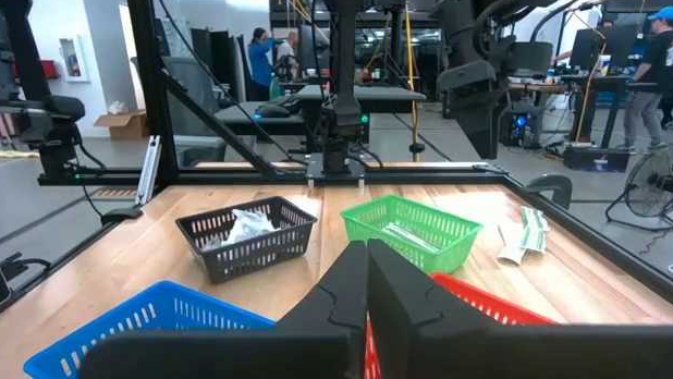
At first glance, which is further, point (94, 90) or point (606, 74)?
point (94, 90)

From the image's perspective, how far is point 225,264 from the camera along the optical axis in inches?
16.16

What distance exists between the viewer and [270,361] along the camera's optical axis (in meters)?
0.03

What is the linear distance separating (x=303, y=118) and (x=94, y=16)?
3.59 metres

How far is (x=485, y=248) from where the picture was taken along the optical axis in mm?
502

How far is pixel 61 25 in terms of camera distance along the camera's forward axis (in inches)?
136.21

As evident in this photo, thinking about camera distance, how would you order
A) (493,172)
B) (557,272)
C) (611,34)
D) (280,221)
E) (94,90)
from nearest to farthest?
1. (557,272)
2. (280,221)
3. (493,172)
4. (611,34)
5. (94,90)

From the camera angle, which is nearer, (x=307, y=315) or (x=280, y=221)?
(x=307, y=315)

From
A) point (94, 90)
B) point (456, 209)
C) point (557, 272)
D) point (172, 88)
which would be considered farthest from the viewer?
point (94, 90)

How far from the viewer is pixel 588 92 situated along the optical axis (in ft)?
11.13

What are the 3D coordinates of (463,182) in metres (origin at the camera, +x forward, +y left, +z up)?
(0.784, -0.282, 0.016)

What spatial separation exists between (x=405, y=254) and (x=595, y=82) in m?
3.96

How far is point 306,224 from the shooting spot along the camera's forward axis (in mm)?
465

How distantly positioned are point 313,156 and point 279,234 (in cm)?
44.6

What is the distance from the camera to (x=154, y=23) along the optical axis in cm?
66.8

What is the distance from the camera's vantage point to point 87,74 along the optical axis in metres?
3.63

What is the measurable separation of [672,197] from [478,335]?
11.192 ft

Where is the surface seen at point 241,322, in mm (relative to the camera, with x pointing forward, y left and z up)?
(286, 78, -109)

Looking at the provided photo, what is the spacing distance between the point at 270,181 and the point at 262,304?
0.42 metres

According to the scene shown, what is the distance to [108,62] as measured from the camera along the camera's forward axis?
3.75m

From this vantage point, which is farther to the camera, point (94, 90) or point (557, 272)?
point (94, 90)

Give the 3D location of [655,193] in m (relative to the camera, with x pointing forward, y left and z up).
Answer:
(2.526, -2.304, -0.028)

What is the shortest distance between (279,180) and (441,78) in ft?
1.53
